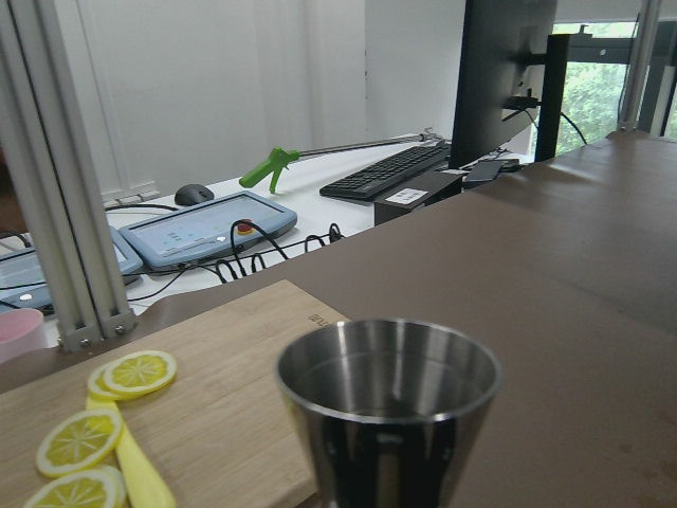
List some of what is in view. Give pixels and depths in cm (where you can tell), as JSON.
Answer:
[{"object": "board", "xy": [227, 407], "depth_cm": 38.2}, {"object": "jigger", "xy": [390, 407]}]

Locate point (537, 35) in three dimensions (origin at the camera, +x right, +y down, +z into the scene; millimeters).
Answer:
(415, -462, 1025)

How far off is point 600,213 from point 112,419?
0.70 meters

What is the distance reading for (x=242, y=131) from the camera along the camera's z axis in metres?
2.71

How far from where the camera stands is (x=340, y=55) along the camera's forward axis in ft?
7.61

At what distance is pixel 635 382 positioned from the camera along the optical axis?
0.41 meters

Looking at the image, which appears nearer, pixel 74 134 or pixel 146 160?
pixel 74 134

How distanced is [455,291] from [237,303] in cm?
24.2

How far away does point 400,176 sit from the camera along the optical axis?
46.93 inches

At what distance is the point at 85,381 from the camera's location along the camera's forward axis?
0.42m

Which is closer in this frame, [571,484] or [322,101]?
[571,484]

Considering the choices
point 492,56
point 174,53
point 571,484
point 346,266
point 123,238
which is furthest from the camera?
point 174,53

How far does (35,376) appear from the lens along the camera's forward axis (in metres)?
0.45

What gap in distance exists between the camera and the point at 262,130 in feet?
9.16

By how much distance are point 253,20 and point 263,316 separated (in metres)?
2.47

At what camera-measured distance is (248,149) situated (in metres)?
2.76

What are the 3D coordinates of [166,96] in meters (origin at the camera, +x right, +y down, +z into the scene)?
(-0.838, -0.778, 2.391)

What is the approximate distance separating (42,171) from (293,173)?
97.5 cm
